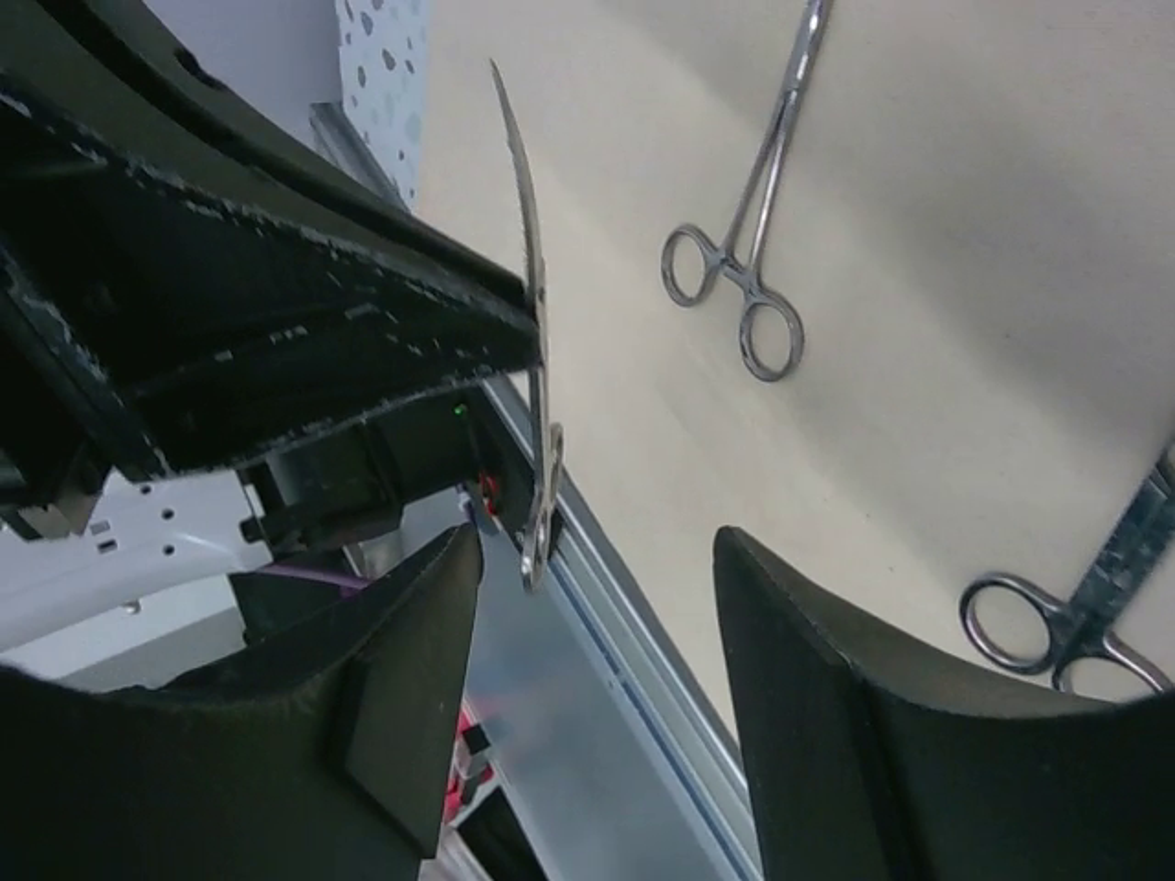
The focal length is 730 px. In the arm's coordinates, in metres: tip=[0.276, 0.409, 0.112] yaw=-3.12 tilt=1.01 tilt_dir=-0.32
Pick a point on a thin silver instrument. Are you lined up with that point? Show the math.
Thin silver instrument: at (720, 261)
Spot straight below the gripper: (894, 407)
Offset right in the picture ≈ -0.071 m
Offset up in the picture ≈ 0.021 m
Picture right, in the arm's axes = (cos(yaw), sin(yaw)) = (cos(-3.12), sin(-3.12)) = (-1.000, -0.022)
Picture up, in the arm's axes = (-sin(yaw), cos(yaw)) = (0.022, -1.000)
Move = offset right × picture right + offset up × picture up = -0.071 × (-1.000, -0.022) + 0.021 × (0.022, -1.000) = (0.071, -0.019) m
Goal = tip + move = (0.276, 0.409) + (0.071, -0.019) = (0.347, 0.390) m
Length of the move = √(0.071² + (-0.019)²) = 0.073 m
Lined up (within 0.02 m)? 0.073 ≥ 0.02, so no
